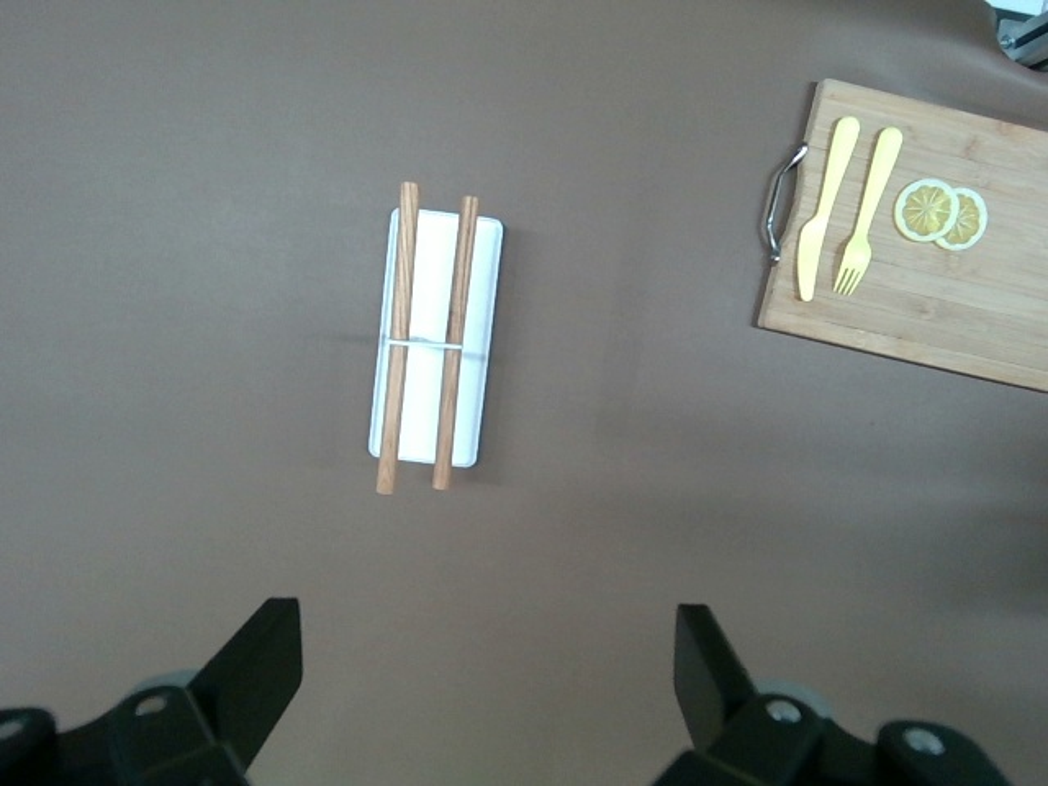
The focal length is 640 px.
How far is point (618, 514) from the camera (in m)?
0.645
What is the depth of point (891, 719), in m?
0.682
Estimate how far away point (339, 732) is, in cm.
65.7
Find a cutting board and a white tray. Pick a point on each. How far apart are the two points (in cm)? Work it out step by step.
Cutting board: pixel (966, 311), depth ≈ 62.4 cm
White tray: pixel (434, 246), depth ≈ 59.0 cm
Difference in the image plane ≈ 52.5 cm
Depth difference = 62.4 − 59.0 = 3.4 cm
Straight-line distance = √(difference in the image plane² + depth difference²) = √(52.5² + 3.4²) = 52.6 cm
